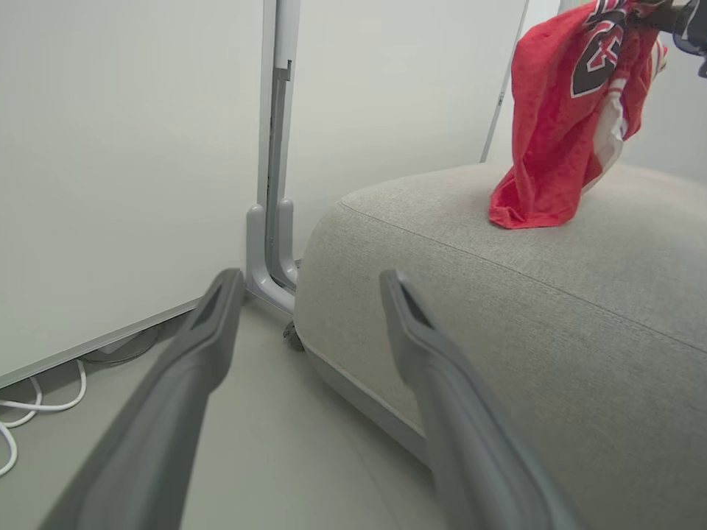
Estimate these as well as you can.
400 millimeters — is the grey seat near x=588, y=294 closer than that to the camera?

Yes.

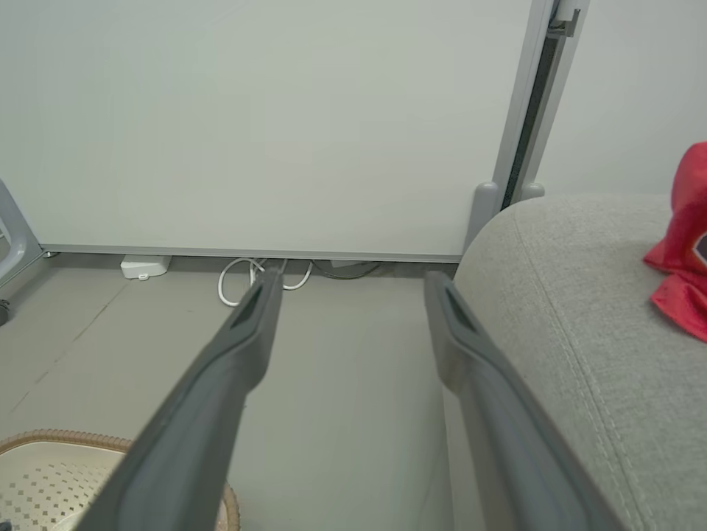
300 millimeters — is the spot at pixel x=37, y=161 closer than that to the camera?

No.

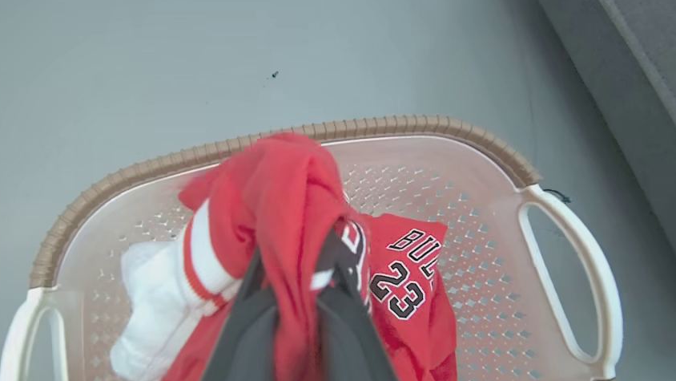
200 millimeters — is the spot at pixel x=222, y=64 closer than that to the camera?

No.

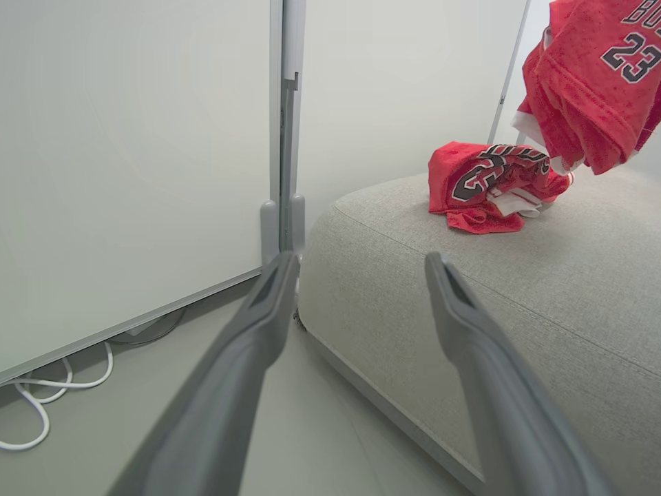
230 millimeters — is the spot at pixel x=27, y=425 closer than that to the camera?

No.

